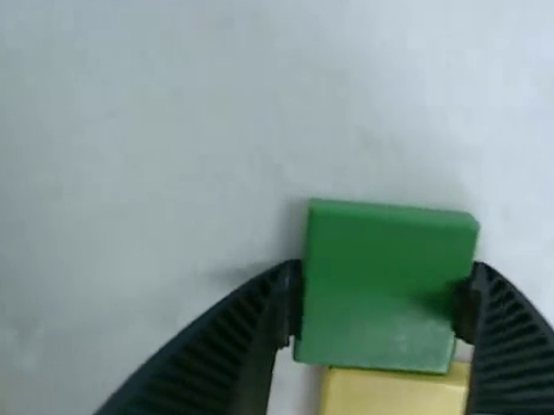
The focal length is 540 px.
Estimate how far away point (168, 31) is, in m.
0.12
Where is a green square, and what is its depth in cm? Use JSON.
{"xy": [388, 284], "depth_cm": 12.6}
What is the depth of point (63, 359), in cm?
14.3
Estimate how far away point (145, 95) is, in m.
0.12
